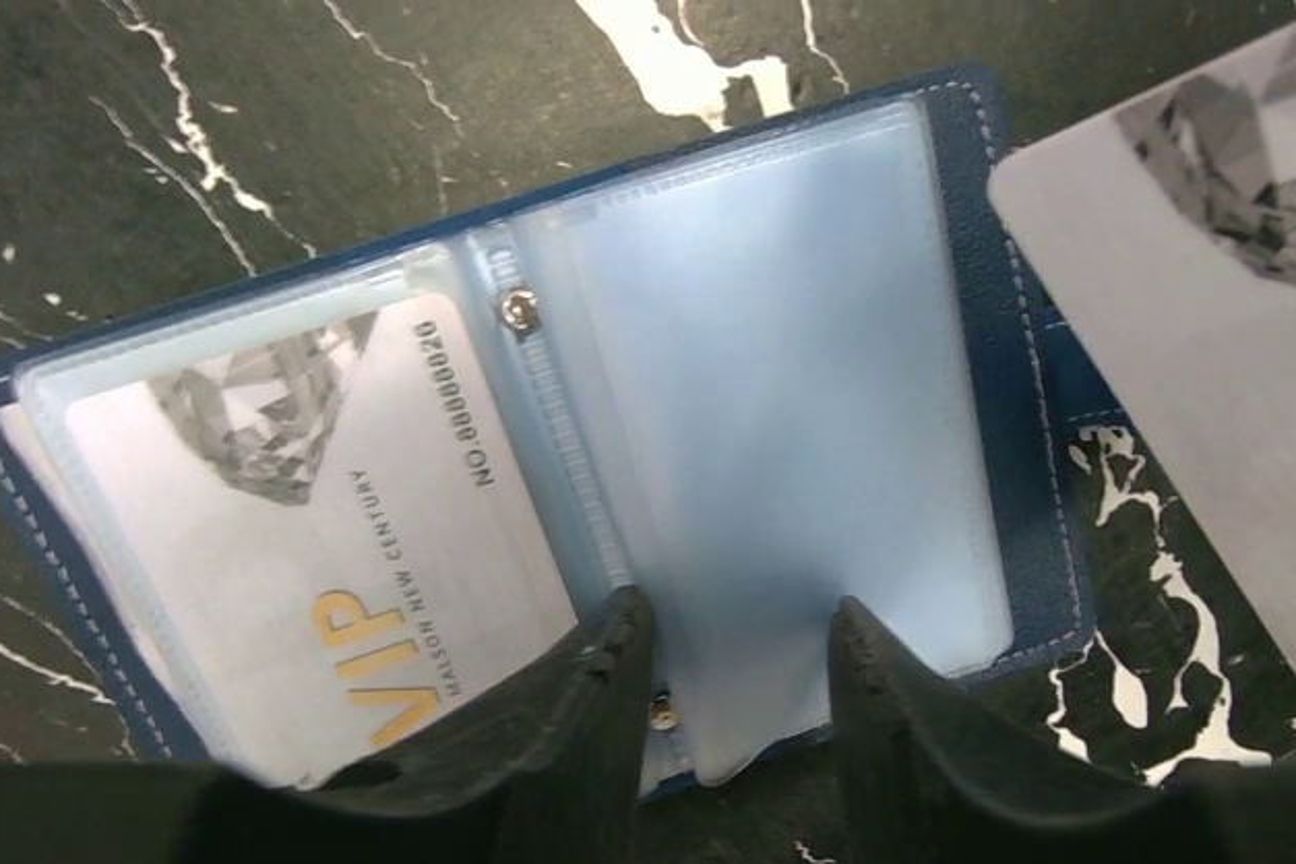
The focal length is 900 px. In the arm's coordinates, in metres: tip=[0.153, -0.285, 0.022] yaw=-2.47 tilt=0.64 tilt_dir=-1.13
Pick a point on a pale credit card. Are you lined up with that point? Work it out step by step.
Pale credit card: pixel (300, 466)
Spot straight below the gripper: (730, 595)
Gap right in the picture ≈ -0.068 m
Gap up in the picture ≈ 0.024 m
Picture right, in the arm's axes = (cos(yaw), sin(yaw)) = (cos(-2.47), sin(-2.47)) = (-0.783, -0.622)
Picture up, in the arm's axes = (-sin(yaw), cos(yaw)) = (0.622, -0.783)
Move = gap right * picture right + gap up * picture up = -0.068 * (-0.783, -0.622) + 0.024 * (0.622, -0.783) = (0.068, 0.024) m
New position = tip + move = (0.153, -0.285) + (0.068, 0.024) = (0.221, -0.261) m
Length of the move = sqrt(0.068^2 + 0.024^2) = 0.072 m
Lined up (within 0.02 m)? 0.072 >= 0.02, so no
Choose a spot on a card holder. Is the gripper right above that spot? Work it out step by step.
Card holder: pixel (679, 381)
Spot straight below the gripper: (730, 595)
Gap right in the picture ≈ -0.008 m
Gap up in the picture ≈ 0.037 m
Picture right, in the arm's axes = (cos(yaw), sin(yaw)) = (cos(-2.47), sin(-2.47)) = (-0.783, -0.622)
Picture up, in the arm's axes = (-sin(yaw), cos(yaw)) = (0.622, -0.783)
Move = gap right * picture right + gap up * picture up = -0.008 * (-0.783, -0.622) + 0.037 * (0.622, -0.783) = (0.029, -0.024) m
New position = tip + move = (0.153, -0.285) + (0.029, -0.024) = (0.182, -0.309) m
Length of the move = sqrt(0.029^2 + (-0.024)^2) = 0.038 m
Lined up (within 0.02 m)? 0.038 >= 0.02, so no
